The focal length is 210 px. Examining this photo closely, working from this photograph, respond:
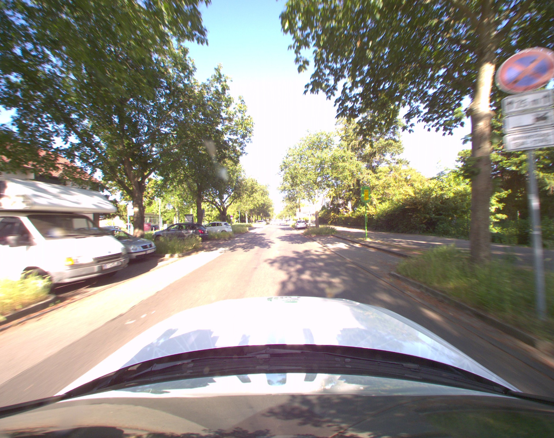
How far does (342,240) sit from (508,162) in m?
11.9

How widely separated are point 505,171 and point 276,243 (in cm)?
1813

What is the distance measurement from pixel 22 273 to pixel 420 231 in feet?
59.3

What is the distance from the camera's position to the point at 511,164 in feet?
43.1

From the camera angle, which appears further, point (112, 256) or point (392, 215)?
point (392, 215)

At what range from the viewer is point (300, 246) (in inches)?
478

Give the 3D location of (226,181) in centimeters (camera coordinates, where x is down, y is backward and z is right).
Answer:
(-332, -1934, -505)

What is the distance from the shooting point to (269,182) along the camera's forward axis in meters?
59.0

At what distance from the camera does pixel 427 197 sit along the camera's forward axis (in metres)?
13.8

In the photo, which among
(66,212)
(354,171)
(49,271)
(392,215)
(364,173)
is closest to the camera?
(49,271)

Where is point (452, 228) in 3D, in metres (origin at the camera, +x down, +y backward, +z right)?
(0.64, -12.52, 10.35)

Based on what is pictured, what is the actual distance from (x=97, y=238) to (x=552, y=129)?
922 cm

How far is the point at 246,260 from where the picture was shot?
792 centimetres

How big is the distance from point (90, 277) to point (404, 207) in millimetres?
16800

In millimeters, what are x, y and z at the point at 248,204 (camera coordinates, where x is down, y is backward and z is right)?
(-2955, -46854, -7388)

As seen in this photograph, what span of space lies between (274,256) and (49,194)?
22.0ft

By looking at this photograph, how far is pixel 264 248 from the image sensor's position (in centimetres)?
1102

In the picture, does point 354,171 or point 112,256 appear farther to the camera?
point 354,171

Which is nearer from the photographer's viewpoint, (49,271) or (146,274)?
(49,271)

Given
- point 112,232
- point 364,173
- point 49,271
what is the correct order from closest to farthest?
point 49,271, point 112,232, point 364,173

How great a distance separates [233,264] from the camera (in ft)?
24.3

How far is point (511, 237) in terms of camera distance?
844cm

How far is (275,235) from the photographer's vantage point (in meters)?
20.6
